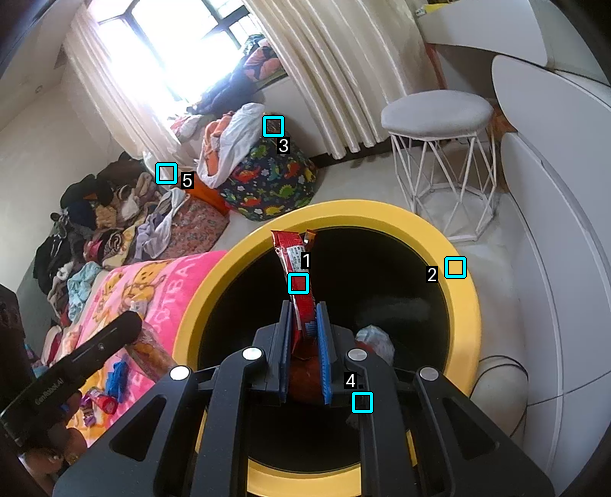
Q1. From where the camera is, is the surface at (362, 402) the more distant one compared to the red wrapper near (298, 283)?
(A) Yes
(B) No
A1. (B) No

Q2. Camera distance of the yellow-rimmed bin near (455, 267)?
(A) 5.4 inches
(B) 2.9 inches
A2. (A) 5.4 inches

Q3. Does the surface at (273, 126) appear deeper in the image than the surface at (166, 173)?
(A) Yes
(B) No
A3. (B) No

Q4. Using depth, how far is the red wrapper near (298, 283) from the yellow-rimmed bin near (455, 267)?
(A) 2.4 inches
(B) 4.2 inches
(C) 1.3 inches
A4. (B) 4.2 inches

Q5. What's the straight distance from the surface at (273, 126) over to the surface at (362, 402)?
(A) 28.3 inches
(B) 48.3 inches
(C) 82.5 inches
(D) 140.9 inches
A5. (B) 48.3 inches

